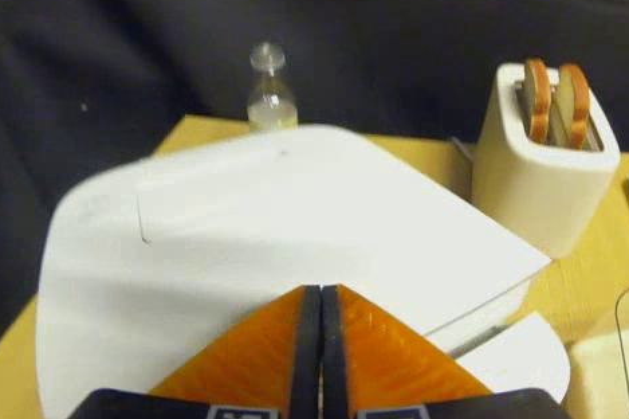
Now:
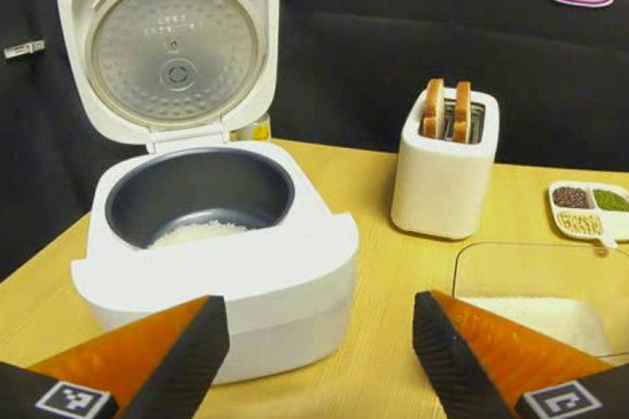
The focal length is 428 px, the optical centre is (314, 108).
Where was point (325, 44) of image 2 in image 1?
[351, 5]
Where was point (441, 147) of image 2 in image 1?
[561, 158]
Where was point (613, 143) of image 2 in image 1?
out of view
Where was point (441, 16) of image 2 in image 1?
out of view
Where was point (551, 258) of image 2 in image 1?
out of view
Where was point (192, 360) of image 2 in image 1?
on the gripper
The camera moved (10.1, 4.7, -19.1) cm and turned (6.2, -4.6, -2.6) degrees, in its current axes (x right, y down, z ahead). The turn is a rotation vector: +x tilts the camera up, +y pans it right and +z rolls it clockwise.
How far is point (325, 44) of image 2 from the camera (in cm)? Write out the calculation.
Same point in image 1: (351, 5)
Lens distortion: too large to triangulate
Estimated depth ≈ 81.6 cm
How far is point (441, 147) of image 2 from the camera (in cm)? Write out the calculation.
Same point in image 1: (561, 158)
Lens distortion: too large to triangulate
Estimated depth ≈ 51.2 cm
